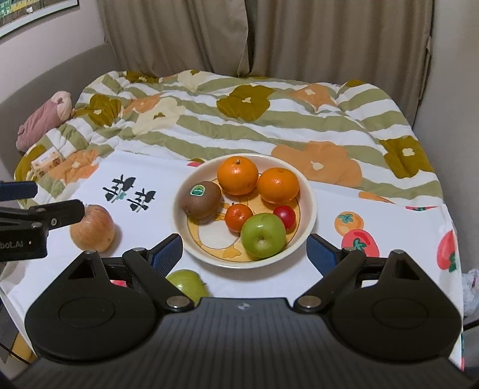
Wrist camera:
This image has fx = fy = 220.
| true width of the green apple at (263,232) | 5 centimeters |
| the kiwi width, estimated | 6 centimeters |
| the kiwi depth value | 29 centimeters |
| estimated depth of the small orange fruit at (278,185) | 30 centimeters |
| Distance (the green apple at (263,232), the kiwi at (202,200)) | 10 centimeters |
